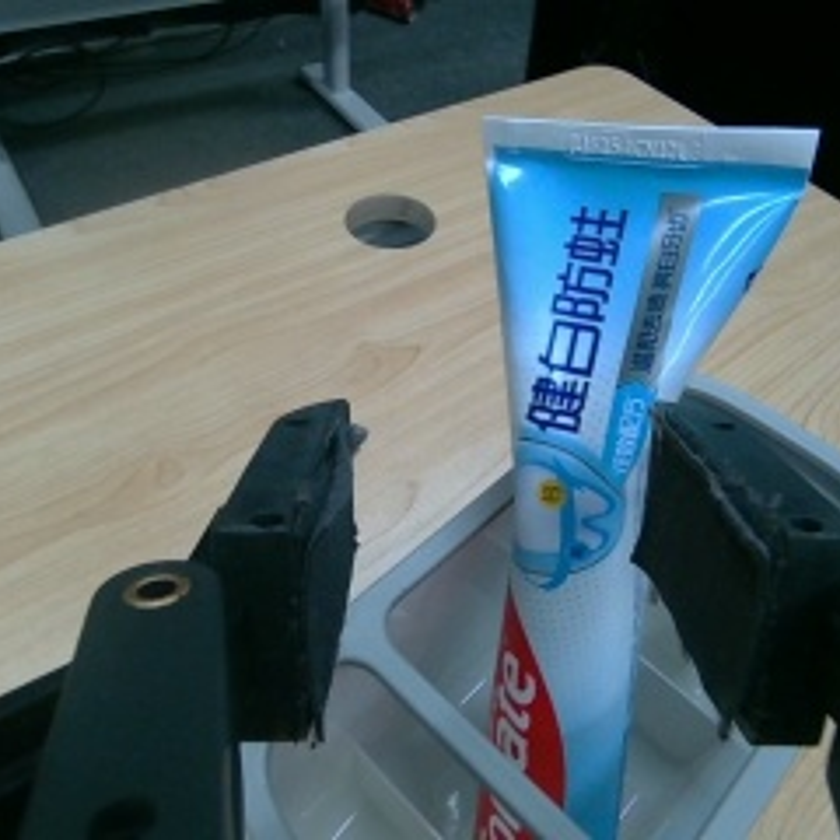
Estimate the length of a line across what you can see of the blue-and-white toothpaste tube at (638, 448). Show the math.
True size ≈ 13.0 cm
Edges: (626, 759), (651, 126)
Size in pixels = √((651 − 626)² + (759 − 126)²) = 633 px
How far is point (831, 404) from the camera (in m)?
0.35
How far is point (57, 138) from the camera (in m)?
1.58
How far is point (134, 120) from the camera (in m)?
1.65
